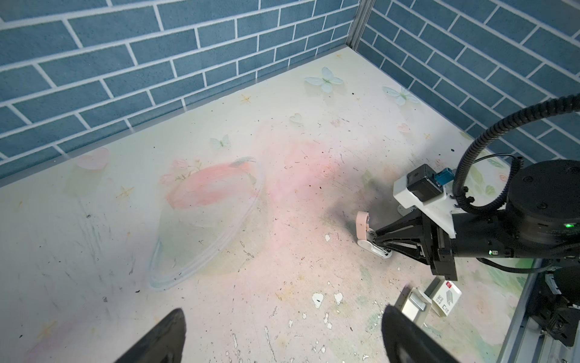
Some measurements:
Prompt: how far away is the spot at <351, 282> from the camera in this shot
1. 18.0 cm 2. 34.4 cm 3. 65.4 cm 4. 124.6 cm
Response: 2. 34.4 cm

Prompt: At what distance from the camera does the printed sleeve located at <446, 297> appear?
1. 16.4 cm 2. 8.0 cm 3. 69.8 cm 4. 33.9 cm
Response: 4. 33.9 cm

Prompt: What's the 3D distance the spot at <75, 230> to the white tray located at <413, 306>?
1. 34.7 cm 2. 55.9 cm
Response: 2. 55.9 cm

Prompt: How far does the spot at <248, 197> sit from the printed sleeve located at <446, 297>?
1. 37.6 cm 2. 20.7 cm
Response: 1. 37.6 cm

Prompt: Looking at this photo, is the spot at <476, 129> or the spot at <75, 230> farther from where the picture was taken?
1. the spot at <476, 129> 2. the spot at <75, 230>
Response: 1. the spot at <476, 129>

